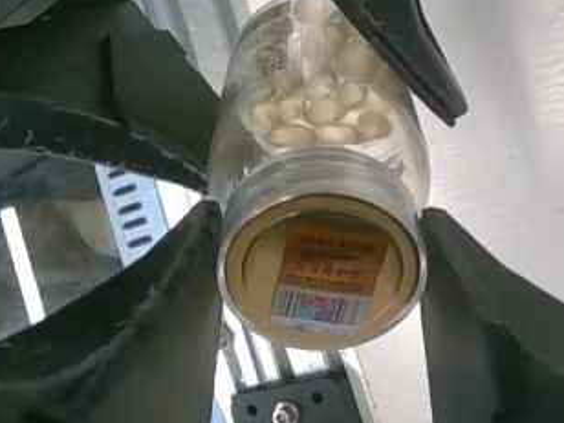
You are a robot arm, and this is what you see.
Input: Along the viewing direction, how far away is the spot at pixel (30, 99), in cm?
Output: Roughly 13.4 centimeters
Input: What's the z-distance of the spot at pixel (59, 81) from the camera, in cm?
Output: Roughly 14.5 centimeters
Input: Is the camera closer to the spot at pixel (336, 167) than to the spot at pixel (524, 185)?
Output: Yes
